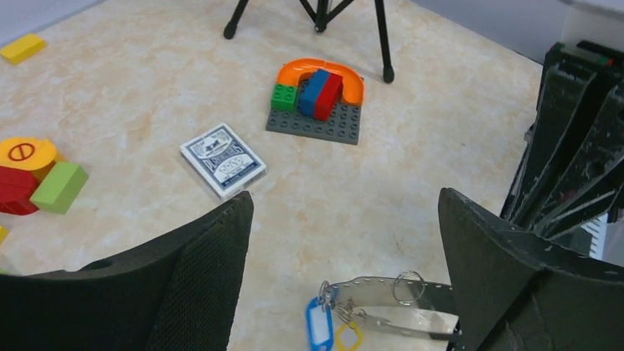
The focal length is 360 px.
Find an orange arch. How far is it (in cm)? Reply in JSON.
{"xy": [298, 69], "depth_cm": 53.0}
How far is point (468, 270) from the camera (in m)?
0.108
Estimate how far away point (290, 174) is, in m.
0.463
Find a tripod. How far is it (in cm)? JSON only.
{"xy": [322, 15], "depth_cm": 59.5}
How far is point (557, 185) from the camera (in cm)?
19.8
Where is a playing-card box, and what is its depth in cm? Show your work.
Position in the image: (224, 160)
Edges: (203, 177), (243, 142)
Span in the image = √((243 − 203)² + (177 − 142)²) = 53 px
Actual span ≈ 6.3 cm
Depth = focal length × actual span ÷ span in the image = 360 × 6.3 ÷ 53 = 42.8 cm
